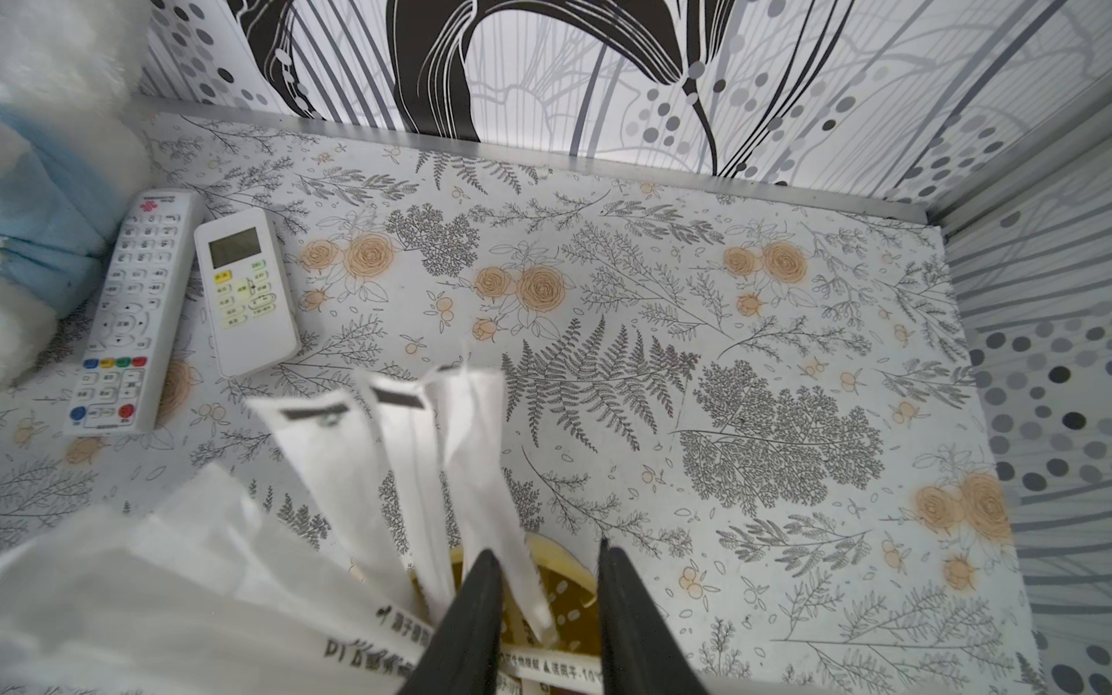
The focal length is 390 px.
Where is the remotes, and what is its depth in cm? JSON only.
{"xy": [246, 292], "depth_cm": 29.2}
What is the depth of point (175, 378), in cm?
28.7
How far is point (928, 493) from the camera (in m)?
0.28
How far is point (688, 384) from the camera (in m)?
0.30
